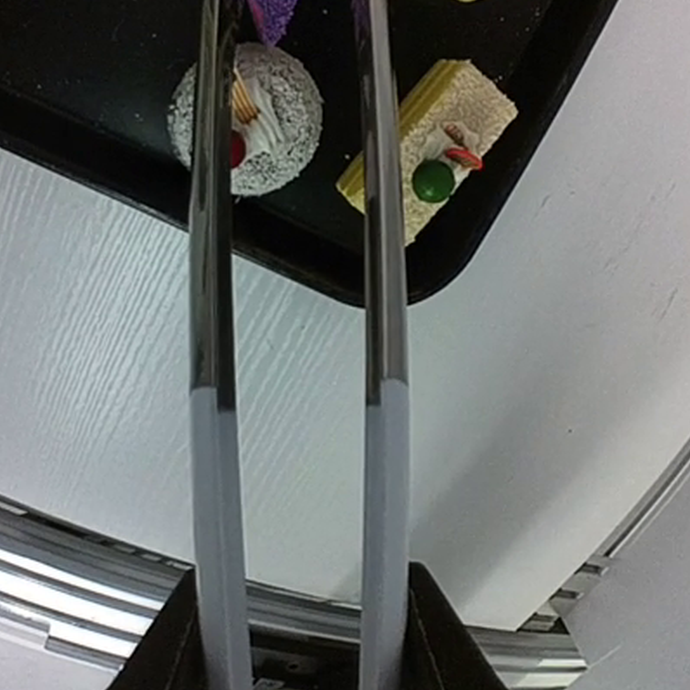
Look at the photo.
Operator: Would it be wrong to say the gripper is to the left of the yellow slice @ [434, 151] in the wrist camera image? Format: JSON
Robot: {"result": "no"}
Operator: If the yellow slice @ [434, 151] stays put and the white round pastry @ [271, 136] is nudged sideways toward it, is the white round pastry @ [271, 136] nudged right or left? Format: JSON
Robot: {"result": "right"}
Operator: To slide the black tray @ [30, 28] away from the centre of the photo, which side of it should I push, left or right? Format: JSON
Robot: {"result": "right"}
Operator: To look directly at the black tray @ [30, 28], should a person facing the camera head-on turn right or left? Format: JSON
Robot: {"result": "right"}
